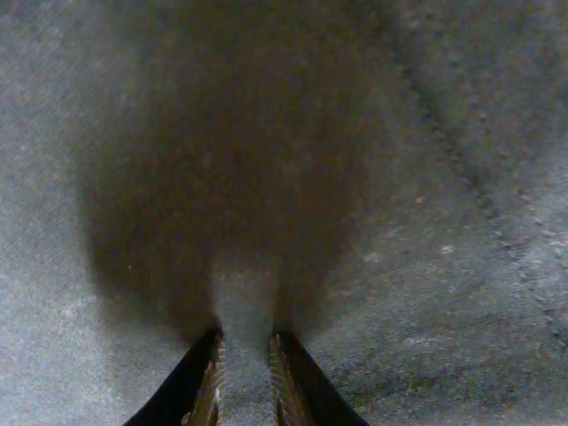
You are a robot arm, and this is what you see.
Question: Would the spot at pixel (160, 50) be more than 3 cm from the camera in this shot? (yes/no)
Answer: Yes

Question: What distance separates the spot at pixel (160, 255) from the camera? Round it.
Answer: Roughly 8 cm

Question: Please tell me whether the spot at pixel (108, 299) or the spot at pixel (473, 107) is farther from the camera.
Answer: The spot at pixel (108, 299)

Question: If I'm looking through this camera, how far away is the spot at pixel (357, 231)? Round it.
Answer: Roughly 8 cm

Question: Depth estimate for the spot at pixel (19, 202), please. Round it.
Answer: Roughly 8 cm

